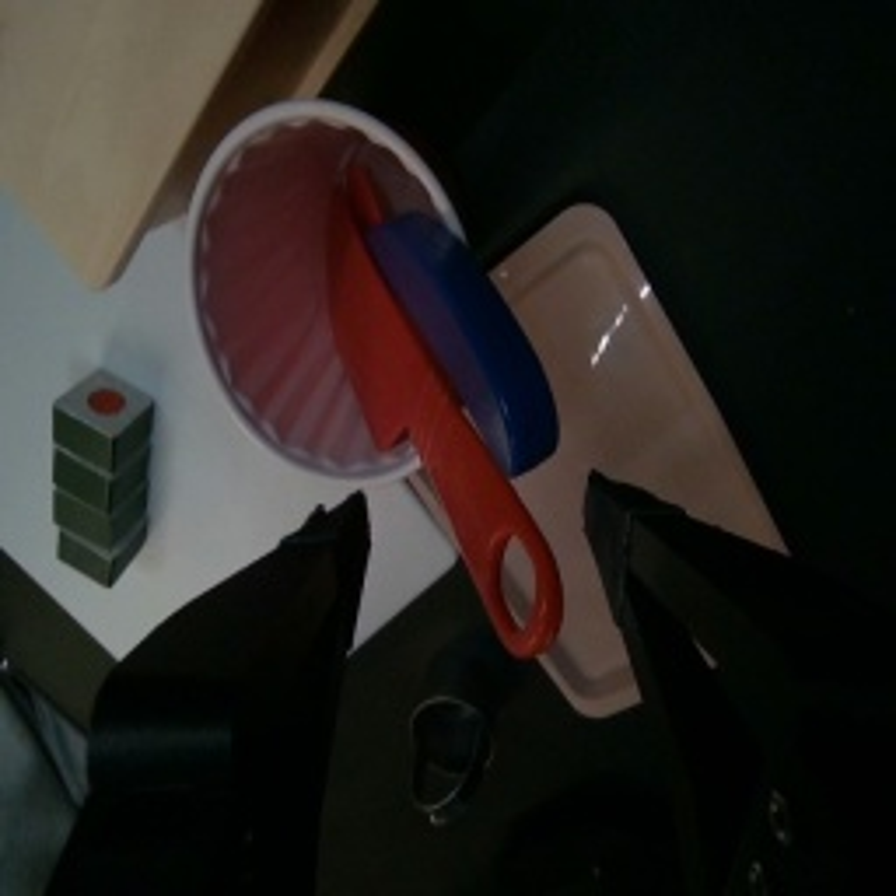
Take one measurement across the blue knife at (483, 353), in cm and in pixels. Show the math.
Actual size ≈ 8.6 cm
Edge pixels: (400, 218), (547, 457)
Size in the image = √((547 - 400)² + (457 - 218)²) = 281 px
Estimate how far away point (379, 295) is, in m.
0.214
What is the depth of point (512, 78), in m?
0.245
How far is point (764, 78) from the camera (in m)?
0.230
